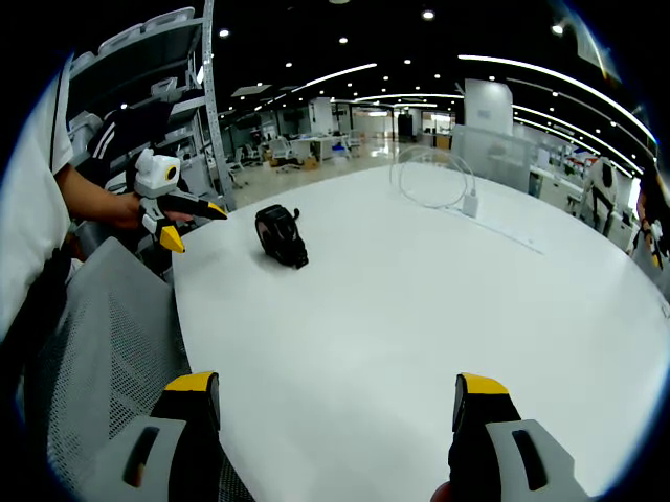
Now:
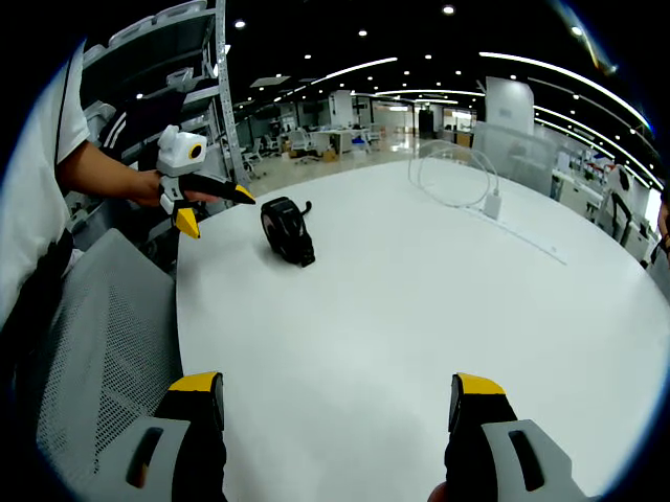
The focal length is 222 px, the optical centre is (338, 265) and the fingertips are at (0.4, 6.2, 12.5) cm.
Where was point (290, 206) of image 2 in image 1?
[283, 213]
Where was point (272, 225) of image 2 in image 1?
[267, 231]
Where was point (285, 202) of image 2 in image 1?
[278, 209]
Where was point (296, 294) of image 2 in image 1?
[290, 296]
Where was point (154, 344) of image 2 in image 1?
[157, 347]
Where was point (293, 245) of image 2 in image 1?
[288, 249]
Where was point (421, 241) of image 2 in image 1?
[405, 240]
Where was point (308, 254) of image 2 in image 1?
[302, 256]
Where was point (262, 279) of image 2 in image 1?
[256, 283]
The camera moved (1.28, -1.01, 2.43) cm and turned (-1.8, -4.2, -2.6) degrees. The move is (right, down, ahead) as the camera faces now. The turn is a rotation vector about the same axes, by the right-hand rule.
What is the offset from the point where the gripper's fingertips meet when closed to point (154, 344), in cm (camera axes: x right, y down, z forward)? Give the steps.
Same point in image 1: (157, 347)
Lens distortion: too large to triangulate
Depth ≈ 20.1 cm
Right of the camera ≈ -23.9 cm
Down from the camera ≈ 10.3 cm
From the fingertips = (right, down, depth) − fingertips = (-23.9, 10.3, 20.1) − (0.4, 6.2, 12.5) = (-24.3, 4.1, 7.6) cm
Between the fingers? no
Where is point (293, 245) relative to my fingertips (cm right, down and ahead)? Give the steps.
Same point in image 1: (288, 249)
Lens distortion: too large to triangulate
Depth ≈ 30.3 cm
Right of the camera ≈ -6.2 cm
Down from the camera ≈ -2.9 cm
From the fingertips = (right, down, depth) − fingertips = (-6.2, -2.9, 30.3) − (0.4, 6.2, 12.5) = (-6.6, -9.1, 17.8) cm
Between the fingers? no
